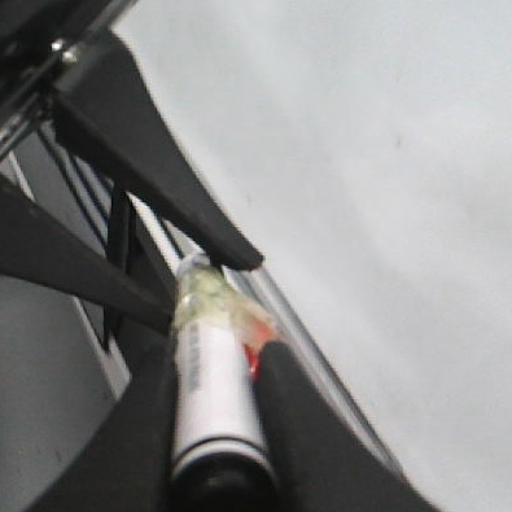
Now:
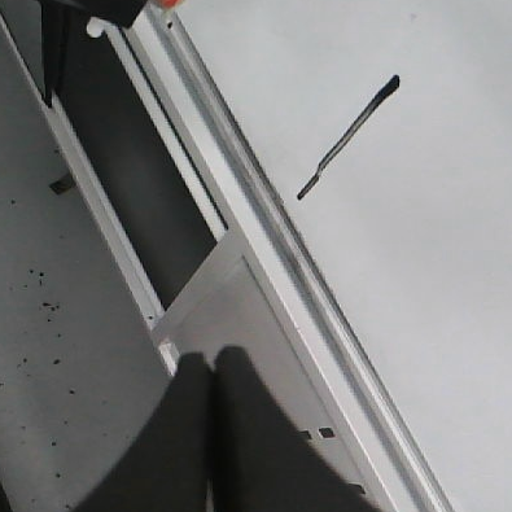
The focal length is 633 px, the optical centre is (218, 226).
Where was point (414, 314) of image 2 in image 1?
out of view
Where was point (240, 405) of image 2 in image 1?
on the gripper
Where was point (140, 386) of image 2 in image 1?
out of view
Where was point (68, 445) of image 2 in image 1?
out of view
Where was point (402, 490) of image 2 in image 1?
out of view
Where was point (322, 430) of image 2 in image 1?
out of view
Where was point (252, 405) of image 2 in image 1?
on the gripper
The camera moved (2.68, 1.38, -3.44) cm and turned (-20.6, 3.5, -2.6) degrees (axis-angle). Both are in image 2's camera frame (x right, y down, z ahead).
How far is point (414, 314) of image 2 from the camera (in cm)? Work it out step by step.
Match in image 1: out of view, so can't triangulate
Depth ≈ 27.9 cm
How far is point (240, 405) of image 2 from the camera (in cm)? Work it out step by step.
Match in image 1: it moves with the camera, so can't triangulate
Depth ≈ 9.0 cm
